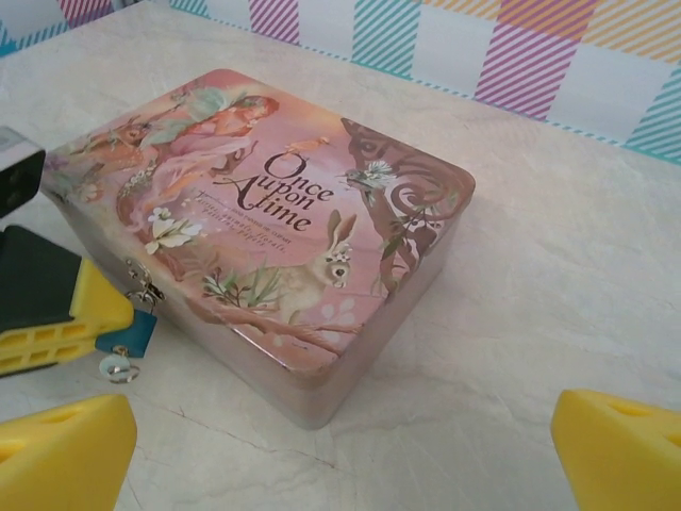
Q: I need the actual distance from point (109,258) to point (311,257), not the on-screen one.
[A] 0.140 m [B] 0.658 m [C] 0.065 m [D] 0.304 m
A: [A]
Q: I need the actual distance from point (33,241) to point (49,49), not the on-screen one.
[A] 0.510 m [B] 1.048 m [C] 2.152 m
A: [A]
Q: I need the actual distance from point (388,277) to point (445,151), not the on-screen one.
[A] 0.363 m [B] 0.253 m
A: [B]
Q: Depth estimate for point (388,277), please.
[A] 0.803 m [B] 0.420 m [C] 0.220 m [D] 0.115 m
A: [C]
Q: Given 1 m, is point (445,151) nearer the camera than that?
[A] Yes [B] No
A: [A]
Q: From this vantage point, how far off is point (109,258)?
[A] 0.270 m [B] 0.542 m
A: [A]
